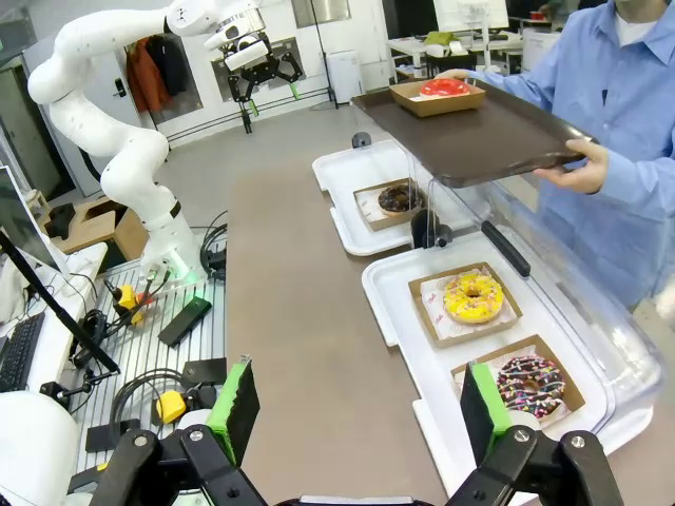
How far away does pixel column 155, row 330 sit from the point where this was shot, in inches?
35.1

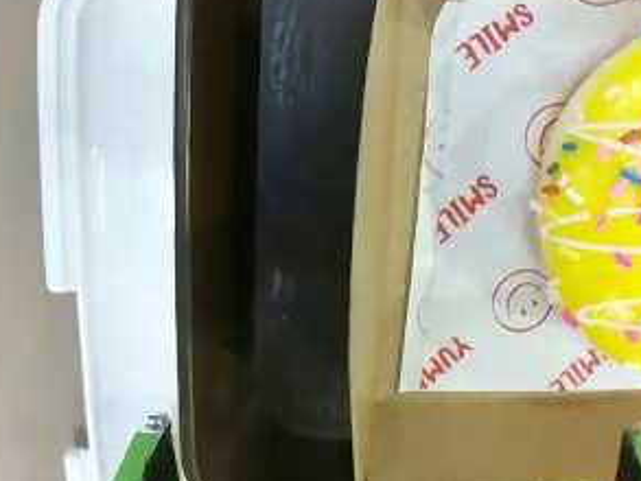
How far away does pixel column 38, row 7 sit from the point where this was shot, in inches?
15.0

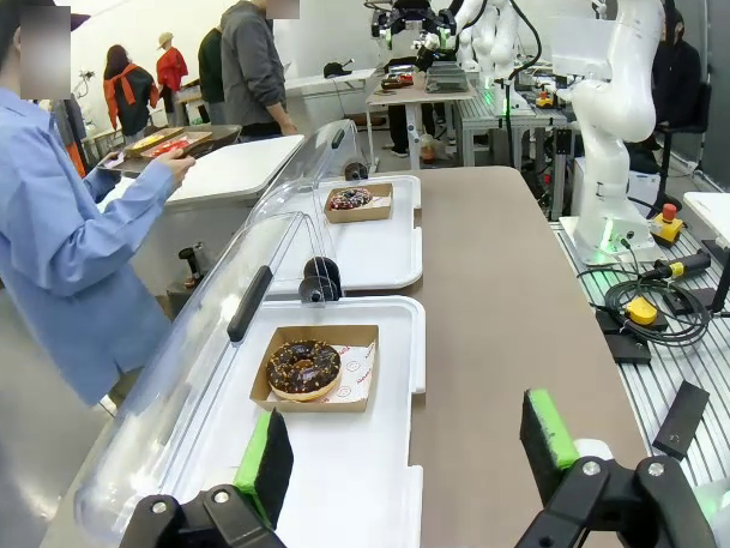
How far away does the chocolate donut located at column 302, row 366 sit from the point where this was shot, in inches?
20.6

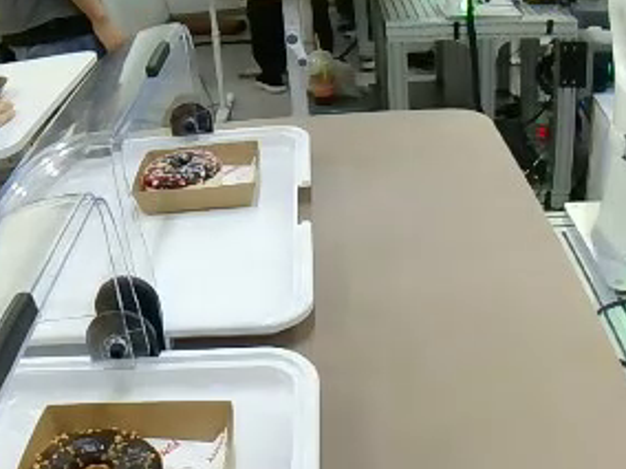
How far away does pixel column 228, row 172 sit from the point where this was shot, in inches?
37.1

